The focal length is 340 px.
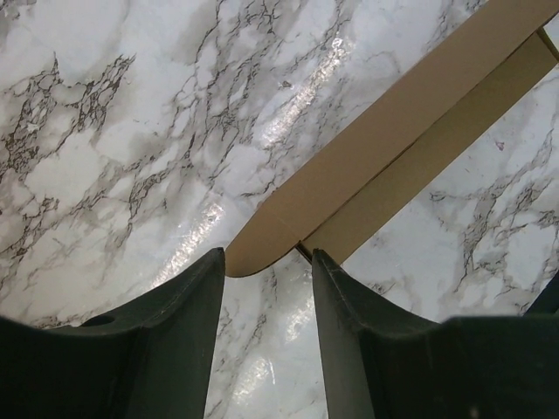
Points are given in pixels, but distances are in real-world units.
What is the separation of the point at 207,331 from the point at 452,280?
0.766 ft

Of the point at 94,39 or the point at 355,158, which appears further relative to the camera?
the point at 94,39

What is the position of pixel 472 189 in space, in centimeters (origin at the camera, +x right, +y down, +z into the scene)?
(15.7, -2.0, 28.0)

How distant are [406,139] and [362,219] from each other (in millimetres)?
44

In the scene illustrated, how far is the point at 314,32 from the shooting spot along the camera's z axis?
10.54 inches

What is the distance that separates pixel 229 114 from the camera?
0.26m

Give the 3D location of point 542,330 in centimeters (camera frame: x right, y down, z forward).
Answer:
(2.5, 1.1, 3.3)

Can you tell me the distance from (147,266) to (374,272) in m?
0.18

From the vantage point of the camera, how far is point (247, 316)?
0.27 m

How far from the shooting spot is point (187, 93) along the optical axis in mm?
262

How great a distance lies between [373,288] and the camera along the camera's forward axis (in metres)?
0.28

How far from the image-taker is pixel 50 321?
258 mm

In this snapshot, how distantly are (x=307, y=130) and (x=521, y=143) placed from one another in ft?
0.59

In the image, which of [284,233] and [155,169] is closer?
[284,233]

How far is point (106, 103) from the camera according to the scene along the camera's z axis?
0.26m

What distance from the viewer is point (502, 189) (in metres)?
0.28

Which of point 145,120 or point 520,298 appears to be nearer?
point 145,120

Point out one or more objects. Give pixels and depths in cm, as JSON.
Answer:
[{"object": "box", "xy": [393, 140], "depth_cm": 15.5}]
